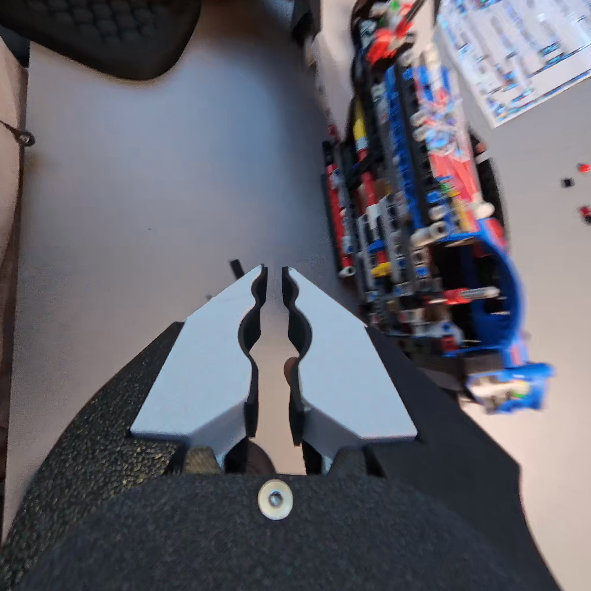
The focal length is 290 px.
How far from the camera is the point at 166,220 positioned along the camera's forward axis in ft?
0.812

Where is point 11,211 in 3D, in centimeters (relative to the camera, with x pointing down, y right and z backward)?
(-6.6, -22.5, -21.5)

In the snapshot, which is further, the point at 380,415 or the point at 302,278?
the point at 302,278

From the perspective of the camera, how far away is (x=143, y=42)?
0.241 meters

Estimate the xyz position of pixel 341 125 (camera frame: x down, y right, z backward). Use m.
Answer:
(-0.120, 0.031, -0.209)

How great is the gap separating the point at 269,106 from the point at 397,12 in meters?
0.131

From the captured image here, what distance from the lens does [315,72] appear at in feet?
0.921

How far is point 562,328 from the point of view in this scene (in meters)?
0.290

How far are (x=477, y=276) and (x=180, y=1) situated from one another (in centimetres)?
33.1

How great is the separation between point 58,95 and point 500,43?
0.430 meters

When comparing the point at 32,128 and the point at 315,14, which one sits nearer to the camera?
the point at 315,14

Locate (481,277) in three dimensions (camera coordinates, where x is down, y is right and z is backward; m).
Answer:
(-0.010, 0.101, -0.167)

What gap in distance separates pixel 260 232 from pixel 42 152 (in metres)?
0.199

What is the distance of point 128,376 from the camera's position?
0.074 m

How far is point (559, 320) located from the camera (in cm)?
29.1

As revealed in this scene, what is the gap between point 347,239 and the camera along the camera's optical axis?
0.236 metres

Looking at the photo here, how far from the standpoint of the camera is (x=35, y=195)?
232 mm

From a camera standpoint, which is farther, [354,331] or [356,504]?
[354,331]

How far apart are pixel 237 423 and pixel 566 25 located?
0.501m

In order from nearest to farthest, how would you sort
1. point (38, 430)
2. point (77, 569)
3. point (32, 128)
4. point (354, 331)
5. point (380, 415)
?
1. point (77, 569)
2. point (380, 415)
3. point (354, 331)
4. point (38, 430)
5. point (32, 128)

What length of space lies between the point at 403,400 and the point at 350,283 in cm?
19.8

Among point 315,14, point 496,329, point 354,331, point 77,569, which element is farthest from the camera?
point 315,14

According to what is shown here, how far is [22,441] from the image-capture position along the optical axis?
213mm
